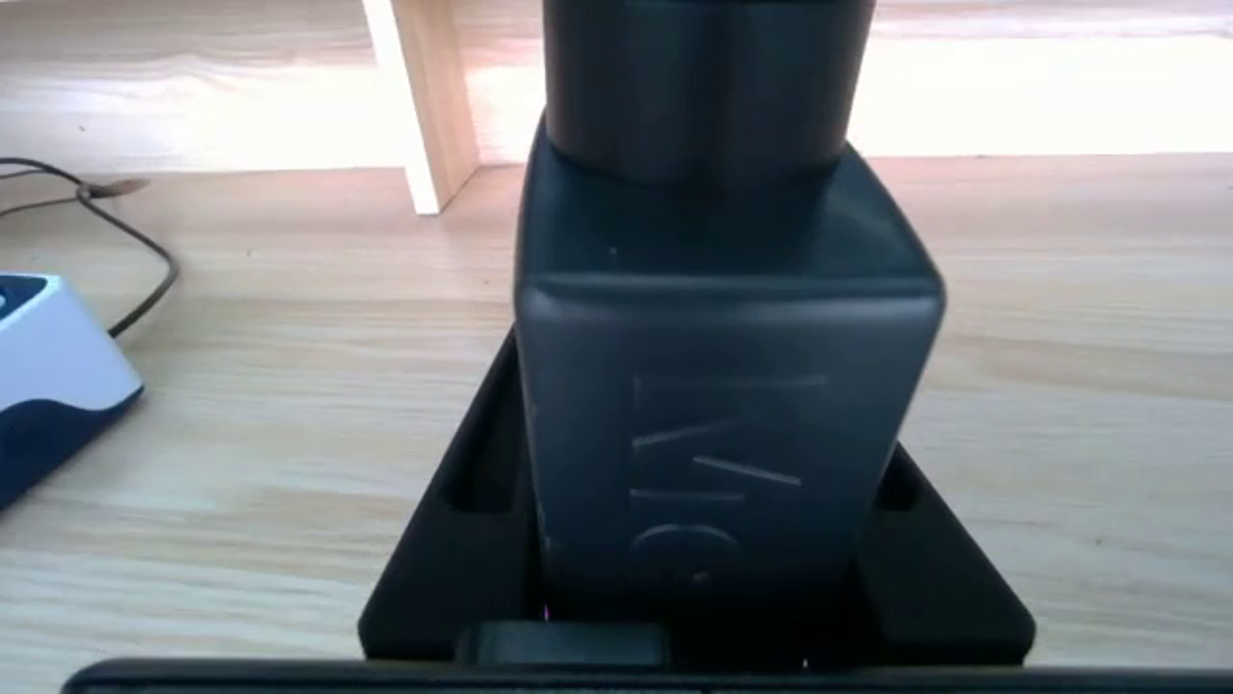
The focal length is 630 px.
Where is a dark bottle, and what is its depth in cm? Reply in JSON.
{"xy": [729, 299], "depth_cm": 5.2}
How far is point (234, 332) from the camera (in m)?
0.357
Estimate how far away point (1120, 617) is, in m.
0.187
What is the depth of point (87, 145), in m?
0.619
